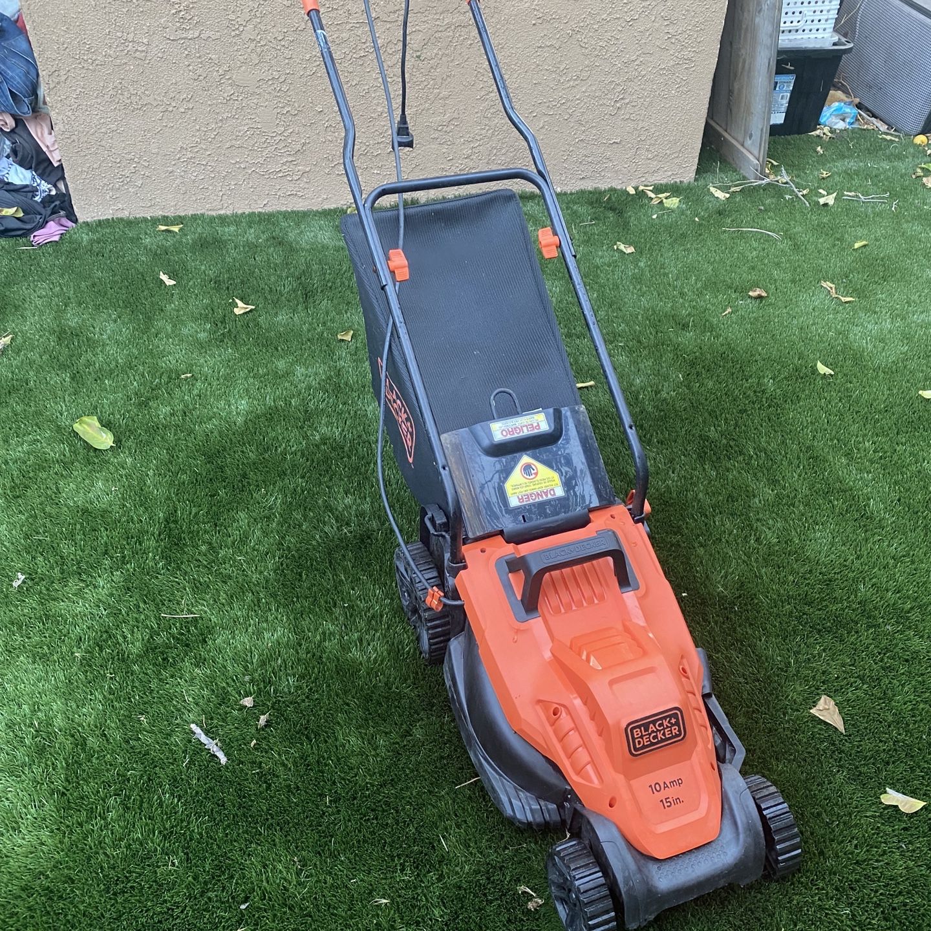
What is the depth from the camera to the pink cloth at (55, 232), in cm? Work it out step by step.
Edges: (33, 246), (68, 219)
Real size across the line of sight: about 22.1 cm
Apparent size = sqrt((68 - 33)^2 + (246 - 219)^2) = 44 px
Focal length: about 820 px
Depth = focal length * real size / apparent size = 820 * 22.1 / 44 = 411.9 cm
